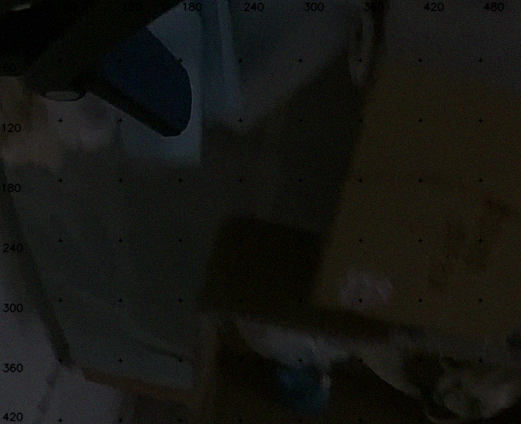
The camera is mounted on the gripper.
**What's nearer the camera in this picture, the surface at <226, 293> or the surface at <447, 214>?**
surface at <447, 214>

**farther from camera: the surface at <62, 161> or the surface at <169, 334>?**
surface at <169, 334>

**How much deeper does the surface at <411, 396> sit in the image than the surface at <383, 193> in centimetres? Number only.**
17.5

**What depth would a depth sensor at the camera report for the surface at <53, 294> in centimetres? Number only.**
40.1

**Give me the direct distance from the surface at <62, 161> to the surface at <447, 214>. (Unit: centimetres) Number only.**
18.8

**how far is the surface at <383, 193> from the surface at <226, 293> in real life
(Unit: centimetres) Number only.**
10.0

